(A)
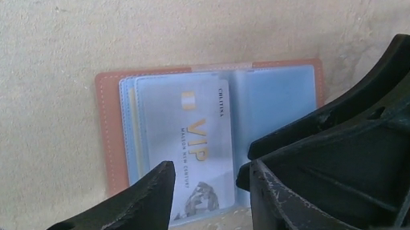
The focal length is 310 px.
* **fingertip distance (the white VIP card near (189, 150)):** 4.8 cm
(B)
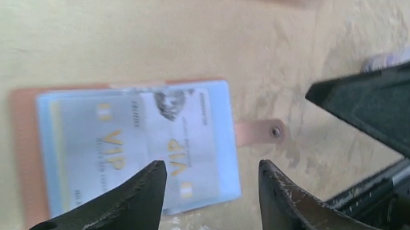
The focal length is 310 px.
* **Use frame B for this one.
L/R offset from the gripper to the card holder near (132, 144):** 5.8 cm to the left
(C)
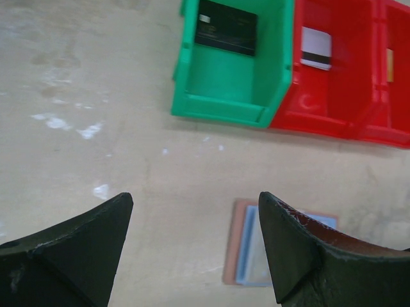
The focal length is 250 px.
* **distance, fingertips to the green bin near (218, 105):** 15.7 cm
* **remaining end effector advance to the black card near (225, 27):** 27.0 cm
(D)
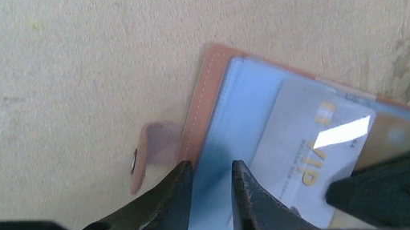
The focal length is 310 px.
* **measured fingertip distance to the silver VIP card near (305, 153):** 5.2 cm
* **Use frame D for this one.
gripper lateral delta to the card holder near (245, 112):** 1.7 cm to the right
